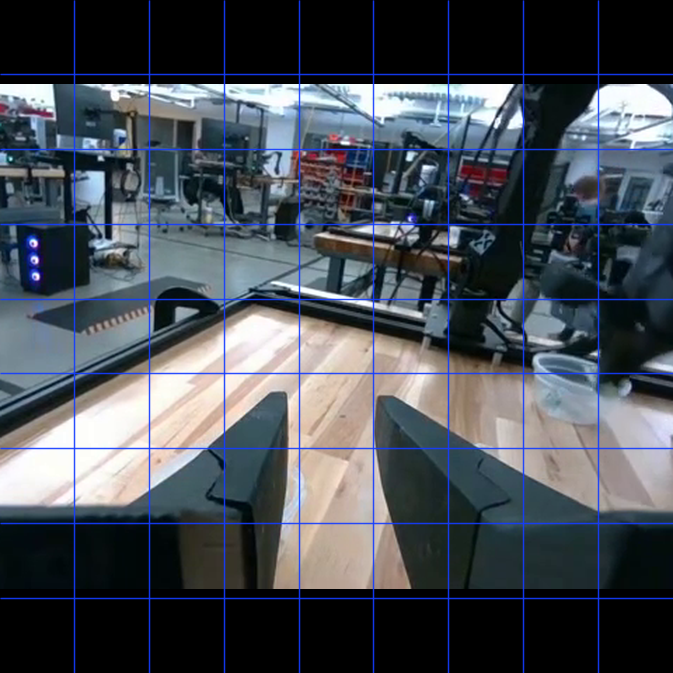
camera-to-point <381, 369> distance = 0.634 meters
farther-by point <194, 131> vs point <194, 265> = 1.101 meters
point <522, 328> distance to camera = 0.771 meters
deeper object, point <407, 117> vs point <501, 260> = Point <407, 117>
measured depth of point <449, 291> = 0.757 meters
